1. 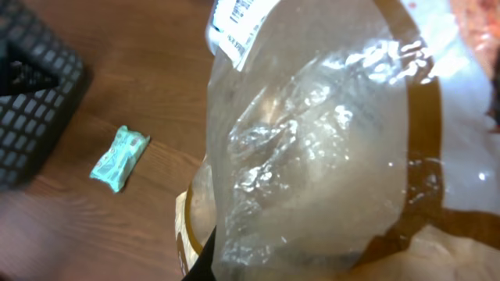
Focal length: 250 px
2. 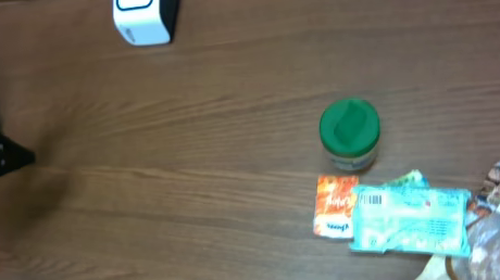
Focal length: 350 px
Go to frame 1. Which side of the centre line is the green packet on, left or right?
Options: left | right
left
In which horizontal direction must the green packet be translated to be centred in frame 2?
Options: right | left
left
